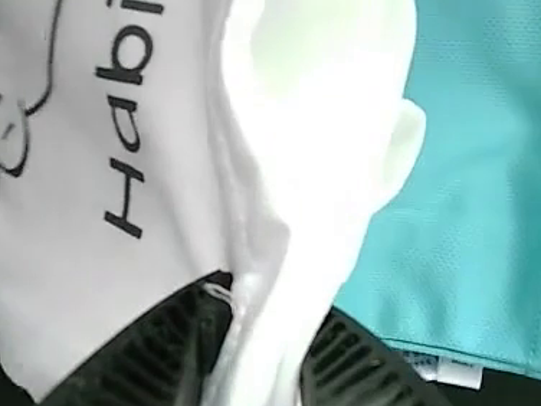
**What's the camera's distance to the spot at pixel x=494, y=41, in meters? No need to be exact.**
0.20 m

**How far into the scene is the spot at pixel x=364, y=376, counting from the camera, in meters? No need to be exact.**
0.10 m

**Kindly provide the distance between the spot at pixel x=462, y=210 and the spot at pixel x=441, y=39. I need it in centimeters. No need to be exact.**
5 cm

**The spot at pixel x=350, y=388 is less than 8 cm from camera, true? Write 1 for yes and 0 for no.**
0

